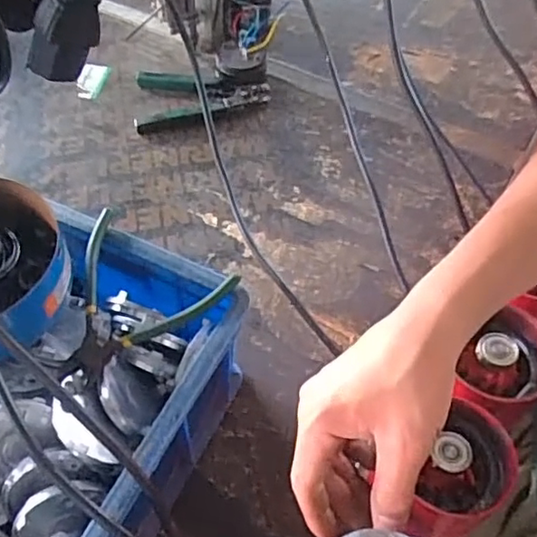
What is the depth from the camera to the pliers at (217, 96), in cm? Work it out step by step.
Edges: (136, 83), (270, 88)
True size across the line of sight ≈ 18.4 cm
Apparent size = √((270 - 136)² + (88 - 83)²) = 134 px
Focal length ≈ 600 px
Distance = focal length × true size / apparent size = 600 × 18.4 / 134 = 82.4 cm
